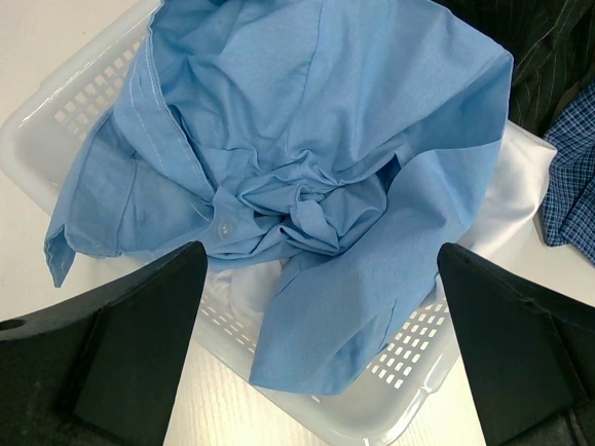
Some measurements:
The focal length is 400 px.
<question>what sideways move puts the gripper in line with the basket at column 62, row 118 (meters)?</question>
<answer>Left: 0.205 metres.</answer>
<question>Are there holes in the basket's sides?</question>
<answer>Yes, its sides have many small holes.</answer>
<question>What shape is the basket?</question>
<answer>Rectangular with rounded corners</answer>
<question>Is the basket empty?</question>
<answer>No, there is clothing in it.</answer>
